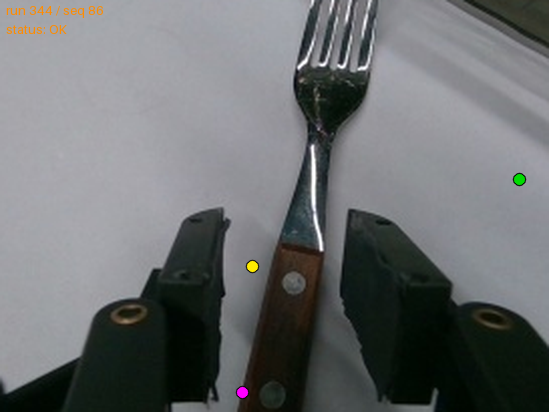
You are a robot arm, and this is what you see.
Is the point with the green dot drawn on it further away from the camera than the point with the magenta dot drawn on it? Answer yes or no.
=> yes
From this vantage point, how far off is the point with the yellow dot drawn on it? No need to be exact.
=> about 119 millimetres
